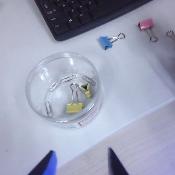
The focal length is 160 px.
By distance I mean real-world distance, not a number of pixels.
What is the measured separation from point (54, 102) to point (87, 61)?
0.319ft

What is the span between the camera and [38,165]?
0.084 metres

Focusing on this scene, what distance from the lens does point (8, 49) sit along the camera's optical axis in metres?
0.344

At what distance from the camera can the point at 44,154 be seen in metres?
0.251

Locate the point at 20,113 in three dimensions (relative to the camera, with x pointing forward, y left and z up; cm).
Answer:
(28.3, 11.0, -4.4)

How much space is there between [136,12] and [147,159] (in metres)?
0.282

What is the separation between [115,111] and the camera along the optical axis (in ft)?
0.858

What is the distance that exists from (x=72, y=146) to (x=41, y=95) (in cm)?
10.1

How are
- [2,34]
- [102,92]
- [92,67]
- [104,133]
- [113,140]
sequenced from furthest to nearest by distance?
[2,34]
[113,140]
[102,92]
[104,133]
[92,67]

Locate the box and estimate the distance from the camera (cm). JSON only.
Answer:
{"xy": [64, 89], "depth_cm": 28.9}

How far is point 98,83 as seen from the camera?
0.728ft

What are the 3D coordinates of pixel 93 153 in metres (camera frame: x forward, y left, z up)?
(0.296, -0.011, -0.118)

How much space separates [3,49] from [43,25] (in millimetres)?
94

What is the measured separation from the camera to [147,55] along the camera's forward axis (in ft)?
0.962

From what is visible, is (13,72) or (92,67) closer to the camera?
(92,67)

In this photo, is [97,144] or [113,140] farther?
[113,140]

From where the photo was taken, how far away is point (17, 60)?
33.0cm

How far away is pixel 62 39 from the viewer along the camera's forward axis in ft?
1.055
